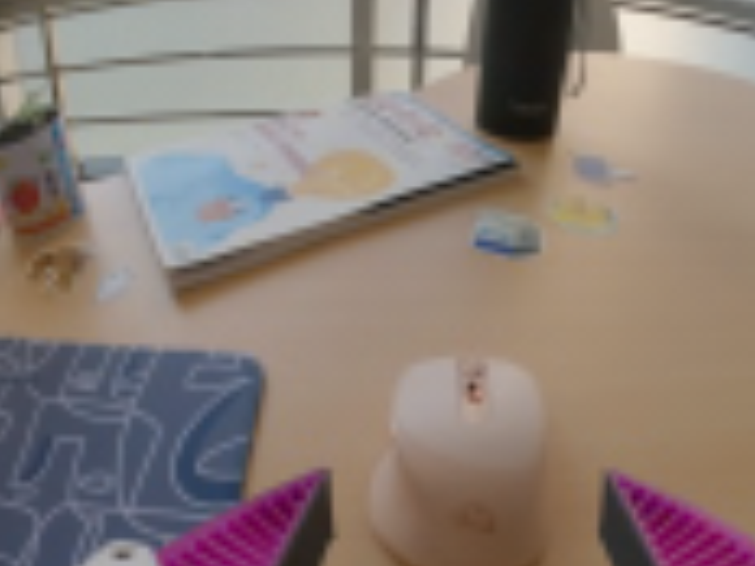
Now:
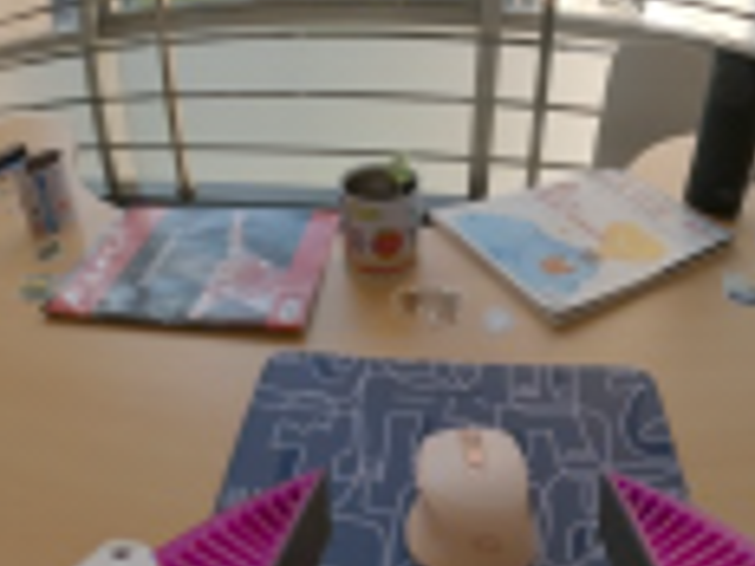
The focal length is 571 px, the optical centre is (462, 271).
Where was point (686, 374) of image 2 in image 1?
[330, 365]
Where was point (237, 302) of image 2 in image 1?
out of view
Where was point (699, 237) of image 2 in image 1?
[459, 164]
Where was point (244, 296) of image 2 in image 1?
out of view
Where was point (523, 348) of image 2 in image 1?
[120, 321]
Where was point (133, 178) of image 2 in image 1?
hidden
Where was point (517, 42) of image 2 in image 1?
out of view
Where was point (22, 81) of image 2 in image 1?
out of view
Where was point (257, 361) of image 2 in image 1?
out of view
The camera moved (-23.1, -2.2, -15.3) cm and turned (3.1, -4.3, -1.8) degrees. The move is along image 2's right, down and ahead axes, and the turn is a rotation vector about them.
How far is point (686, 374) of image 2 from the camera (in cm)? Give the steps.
Match in image 1: (330, 365)
Lens distortion: too large to triangulate
Depth ≈ 43.7 cm
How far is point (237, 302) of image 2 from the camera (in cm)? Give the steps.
Match in image 1: out of view, so can't triangulate
Depth ≈ 47.5 cm
